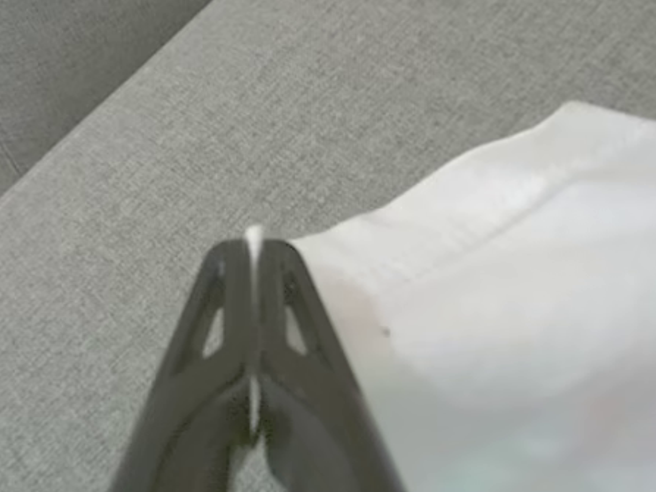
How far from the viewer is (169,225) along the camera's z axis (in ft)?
0.65

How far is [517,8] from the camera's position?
0.681 ft

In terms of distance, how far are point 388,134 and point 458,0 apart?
1.95 inches

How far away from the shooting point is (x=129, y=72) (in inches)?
13.28

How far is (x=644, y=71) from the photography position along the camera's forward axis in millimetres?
193

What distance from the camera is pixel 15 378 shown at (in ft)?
0.61

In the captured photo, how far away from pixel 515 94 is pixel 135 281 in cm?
11.4

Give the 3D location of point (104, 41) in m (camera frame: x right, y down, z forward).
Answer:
(-0.105, -0.096, 0.322)

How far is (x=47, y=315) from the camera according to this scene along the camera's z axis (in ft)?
0.63

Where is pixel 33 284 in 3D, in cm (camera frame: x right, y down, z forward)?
(-8.5, 1.1, 19.9)

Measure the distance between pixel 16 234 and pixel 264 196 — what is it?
0.08 metres

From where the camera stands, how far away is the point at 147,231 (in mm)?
199

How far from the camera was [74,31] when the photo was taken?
1.024 ft

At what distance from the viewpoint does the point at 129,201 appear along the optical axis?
0.671 feet

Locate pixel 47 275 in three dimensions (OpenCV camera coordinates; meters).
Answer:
(-0.081, 0.008, 0.199)
